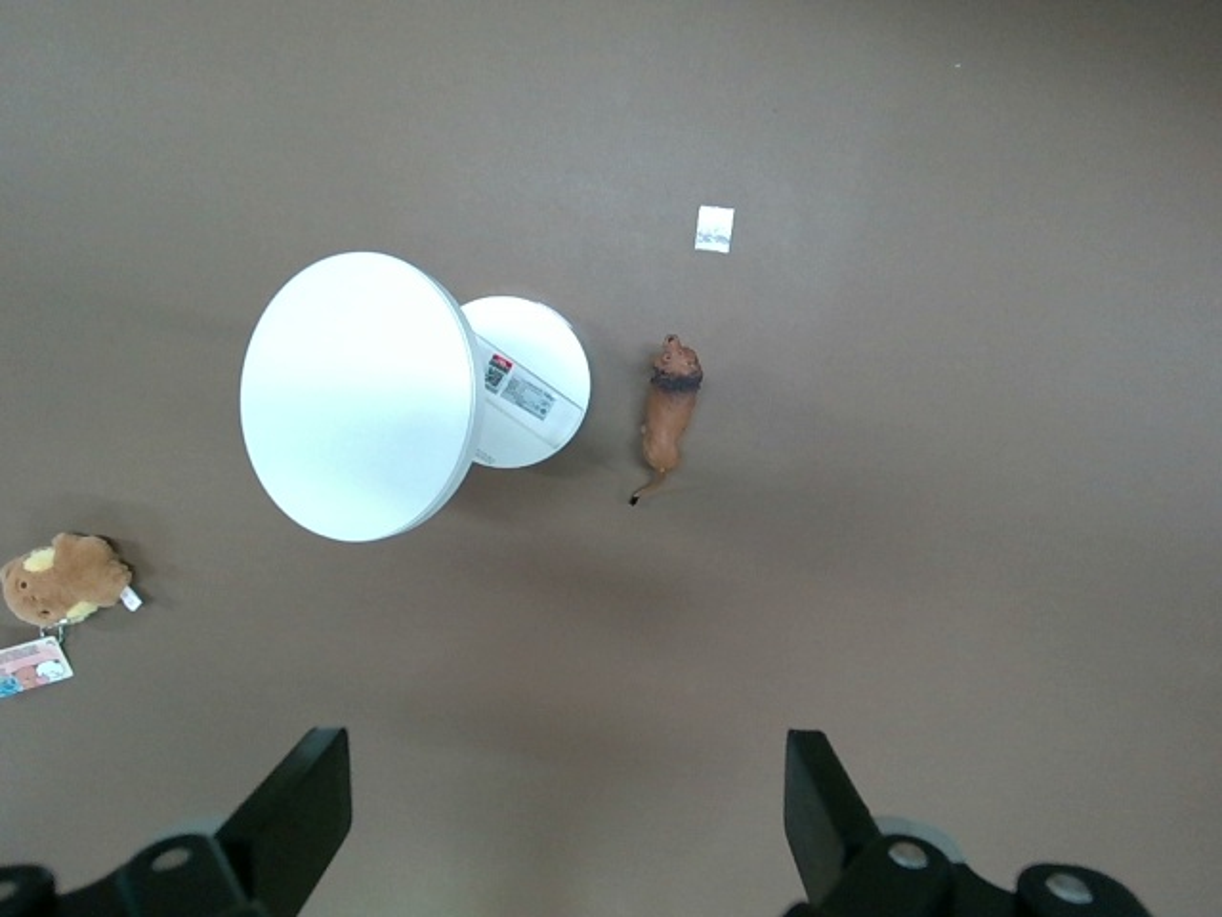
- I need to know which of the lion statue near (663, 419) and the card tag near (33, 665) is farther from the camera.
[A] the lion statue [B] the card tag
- [B]
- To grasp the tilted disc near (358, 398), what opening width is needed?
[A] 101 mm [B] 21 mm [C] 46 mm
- [A]
